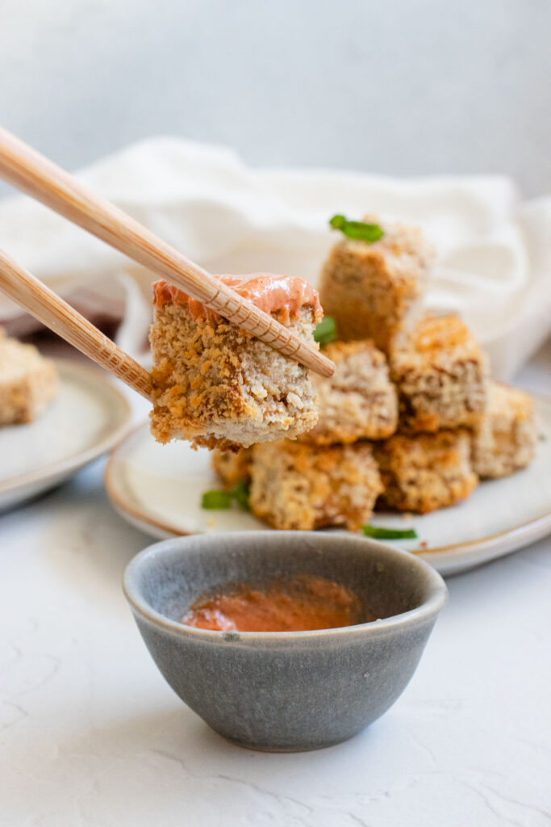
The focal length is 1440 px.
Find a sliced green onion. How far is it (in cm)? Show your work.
Location: (389, 532)
Edge pixels: (362, 530), (416, 535)
Apparent size = √((416 − 362)² + (535 − 530)²) = 54 px
Physical size ≈ 1.7 cm
Depth = focal length × physical size ÷ apparent size = 1440 × 1.7 ÷ 54 = 45.3 cm
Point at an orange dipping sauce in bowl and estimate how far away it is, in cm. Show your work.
Location: (278, 606)
Edge pixels: (184, 615), (359, 603)
Apparent size = √((359 − 184)² + (615 − 603)²) = 175 px
Physical size ≈ 4.6 cm
Depth = focal length × physical size ÷ apparent size = 1440 × 4.6 ÷ 175 = 37.9 cm
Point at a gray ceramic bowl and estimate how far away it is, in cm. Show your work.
Location: (285, 662)
Edge pixels: (136, 620), (423, 645)
Apparent size = √((423 − 136)² + (645 − 620)²) = 288 px
Physical size ≈ 6.9 cm
Depth = focal length × physical size ÷ apparent size = 1440 × 6.9 ÷ 288 = 34.5 cm
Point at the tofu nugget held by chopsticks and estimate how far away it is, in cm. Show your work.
Location: (231, 367)
Edge pixels: (152, 433), (316, 294)
Apparent size = √((316 − 152)² + (433 − 294)²) = 215 px
Physical size ≈ 4.8 cm
Depth = focal length × physical size ÷ apparent size = 1440 × 4.8 ÷ 215 = 32.1 cm
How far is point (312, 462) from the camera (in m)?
0.460
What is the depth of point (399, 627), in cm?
33.6
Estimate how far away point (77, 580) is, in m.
0.458
